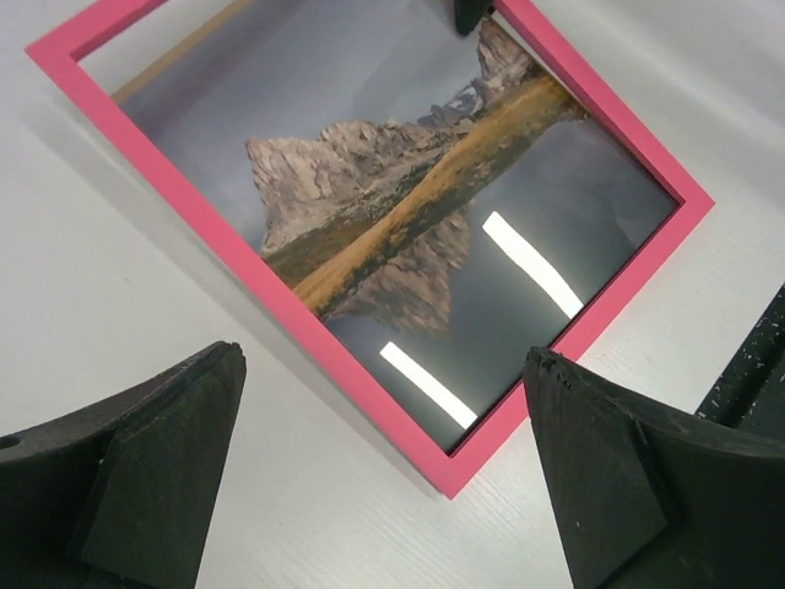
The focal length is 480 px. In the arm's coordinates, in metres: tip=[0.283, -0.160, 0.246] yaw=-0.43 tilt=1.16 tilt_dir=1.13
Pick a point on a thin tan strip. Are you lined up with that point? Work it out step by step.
Thin tan strip: at (185, 49)
Spot straight below the gripper: (376, 405)
Gap right in the picture ≈ -0.179 m
Gap up in the picture ≈ 0.318 m
Picture right, in the arm's axes = (cos(yaw), sin(yaw)) = (cos(-0.43), sin(-0.43)) = (0.909, -0.417)
Picture up, in the arm's axes = (-sin(yaw), cos(yaw)) = (0.417, 0.909)
Move = gap right * picture right + gap up * picture up = -0.179 * (0.909, -0.417) + 0.318 * (0.417, 0.909) = (-0.030, 0.364) m
New position = tip + move = (0.283, -0.160) + (-0.030, 0.364) = (0.253, 0.204) m
Distance to move = sqrt((-0.030)^2 + 0.364^2) = 0.365 m
Lined up (within 0.02 m)? 0.365 >= 0.02, so no
